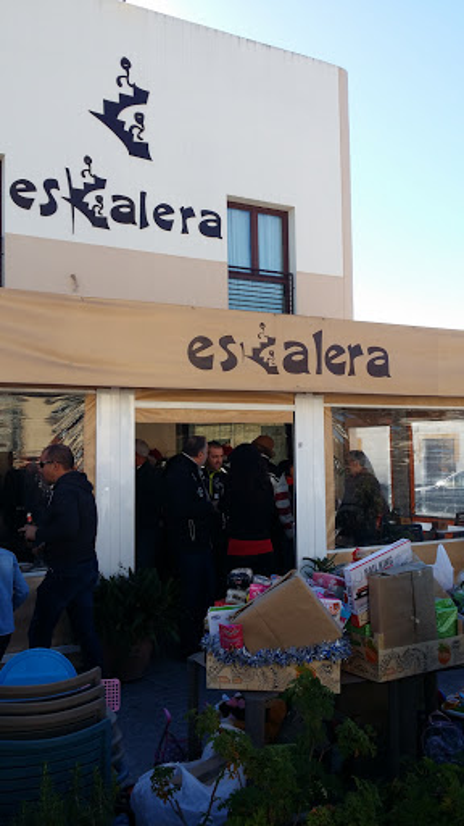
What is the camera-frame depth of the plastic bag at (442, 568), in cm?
495.7
